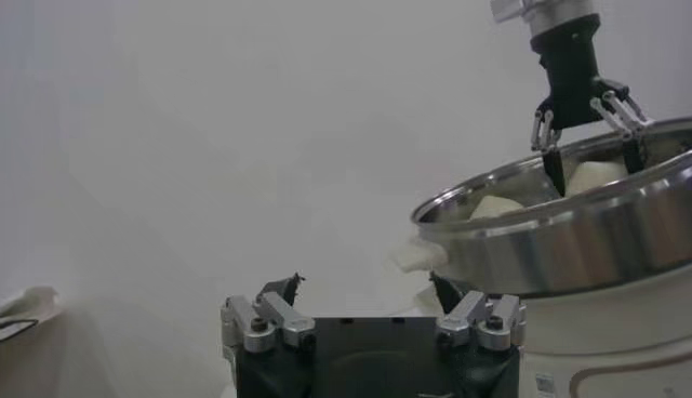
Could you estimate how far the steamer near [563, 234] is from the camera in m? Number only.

0.255

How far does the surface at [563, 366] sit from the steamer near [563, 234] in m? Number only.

0.104

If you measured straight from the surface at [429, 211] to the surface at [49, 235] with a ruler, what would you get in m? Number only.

0.633

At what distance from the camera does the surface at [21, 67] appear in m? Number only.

0.574

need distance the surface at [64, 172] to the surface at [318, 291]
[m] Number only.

0.479

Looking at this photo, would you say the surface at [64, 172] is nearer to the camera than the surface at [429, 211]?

no

